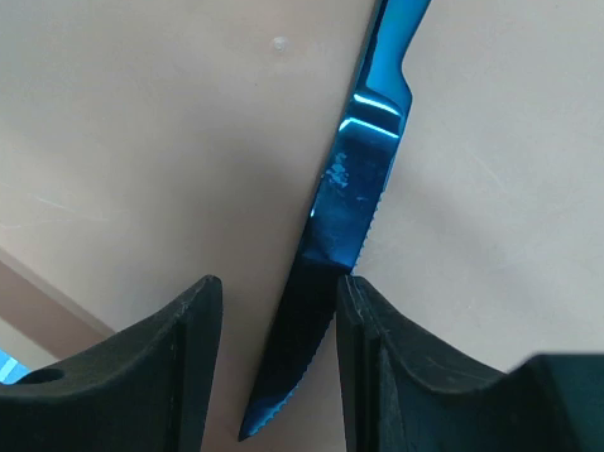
Input: Would the tool's pointing direction hit within 2 centimetres of the shiny blue knife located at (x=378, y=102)? (Y/N)
Output: N
Input: Would moving the gripper 2.1 centimetres in its pointing direction leave it still before the shiny blue knife? (Y/N)
Output: Y
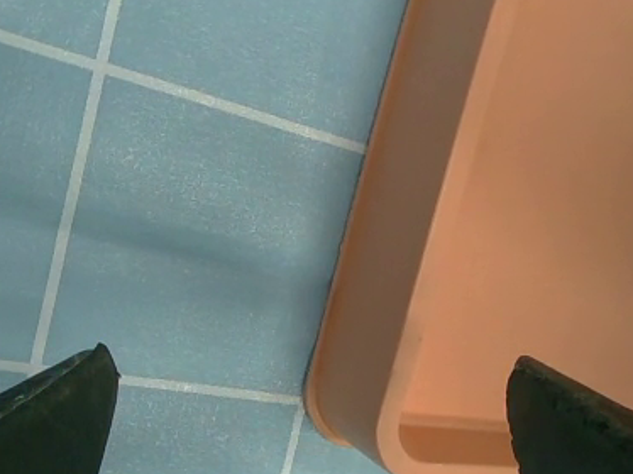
Input: Would the tool's pointing direction hit within 3 centimetres of the rectangular orange tray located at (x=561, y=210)? (Y/N)
Output: N
Input: Would moving the gripper 5 centimetres in its pointing direction leave it still before the rectangular orange tray? (Y/N)
Output: Y
